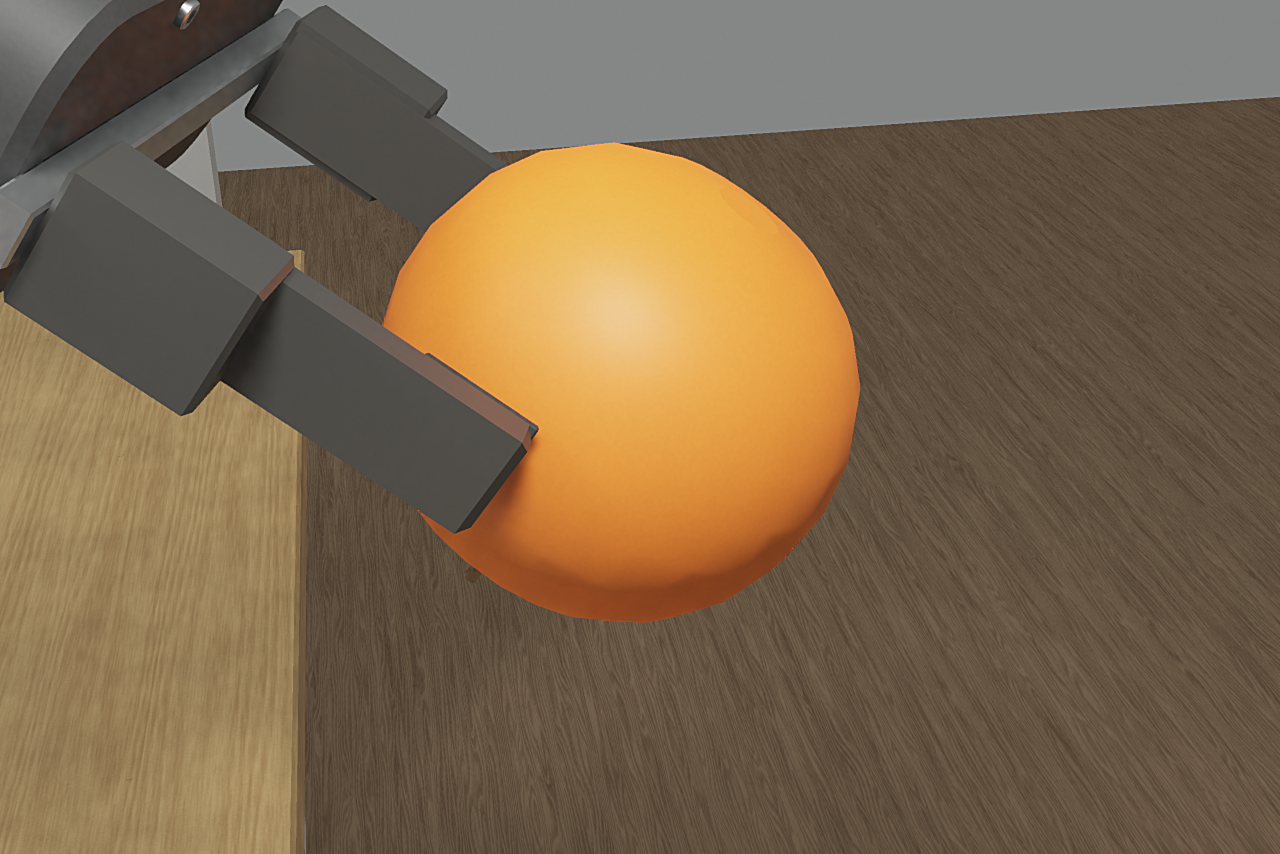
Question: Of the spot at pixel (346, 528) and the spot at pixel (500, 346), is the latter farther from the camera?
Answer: no

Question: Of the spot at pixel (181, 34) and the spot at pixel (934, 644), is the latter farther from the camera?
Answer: yes

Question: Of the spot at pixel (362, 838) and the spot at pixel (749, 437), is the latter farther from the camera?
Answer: no

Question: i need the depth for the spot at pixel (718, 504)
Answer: ~10.3 inches

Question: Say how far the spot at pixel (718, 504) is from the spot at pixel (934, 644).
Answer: ~85.1 inches

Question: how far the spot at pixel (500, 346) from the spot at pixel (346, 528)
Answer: ~97.5 inches

